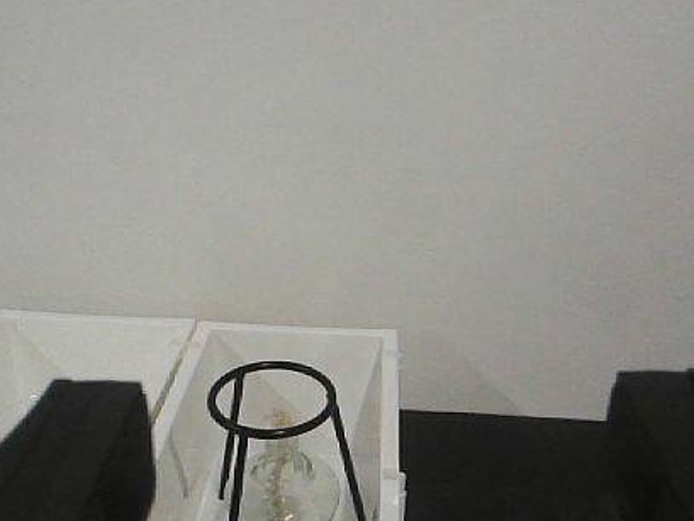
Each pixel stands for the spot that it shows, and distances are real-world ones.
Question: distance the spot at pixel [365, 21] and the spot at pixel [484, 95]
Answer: 108 millimeters

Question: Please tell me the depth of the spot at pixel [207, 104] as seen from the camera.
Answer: 662 millimeters

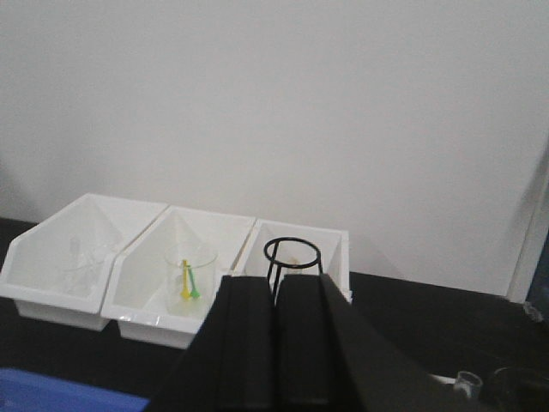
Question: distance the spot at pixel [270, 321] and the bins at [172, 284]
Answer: 577 millimeters

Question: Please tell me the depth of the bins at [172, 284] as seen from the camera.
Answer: 640 millimeters

